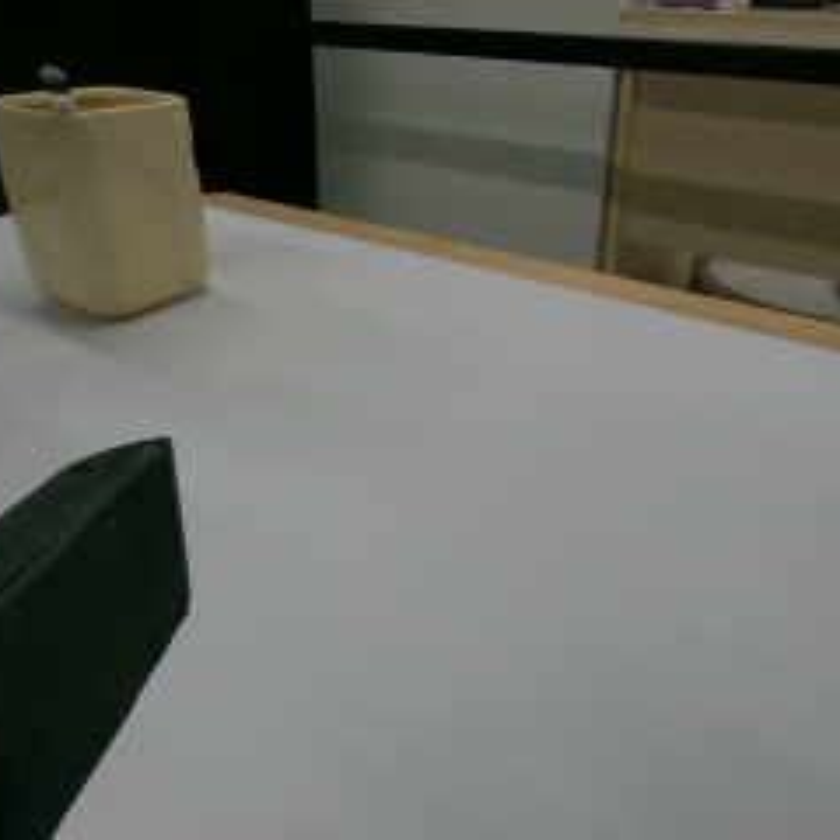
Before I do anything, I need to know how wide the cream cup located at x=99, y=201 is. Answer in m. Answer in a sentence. The cream cup located at x=99, y=201 is roughly 0.101 m across.
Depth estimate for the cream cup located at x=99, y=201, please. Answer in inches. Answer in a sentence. Along the camera's viewing axis, the cream cup located at x=99, y=201 is 15.1 in out.
